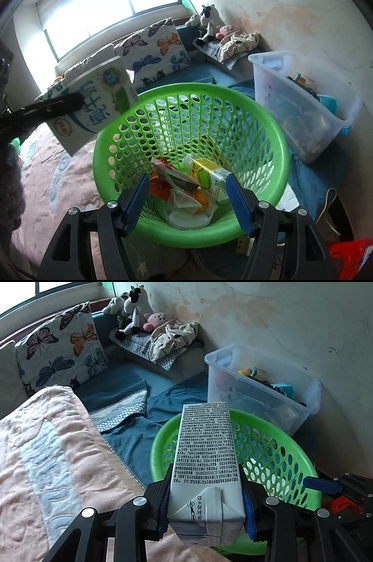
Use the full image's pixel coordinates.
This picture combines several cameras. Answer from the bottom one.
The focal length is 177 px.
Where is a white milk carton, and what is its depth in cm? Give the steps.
Location: (204, 457)
Opposite edges: (172, 475), (240, 473)
Size in pixels = √((240 - 172)² + (475 - 473)²) = 68 px
True size ≈ 4.0 cm
Depth = focal length × true size / size in pixels = 177 × 4.0 / 68 = 10.4 cm
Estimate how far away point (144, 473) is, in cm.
54.6
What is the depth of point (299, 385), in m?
0.714
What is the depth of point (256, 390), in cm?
56.4
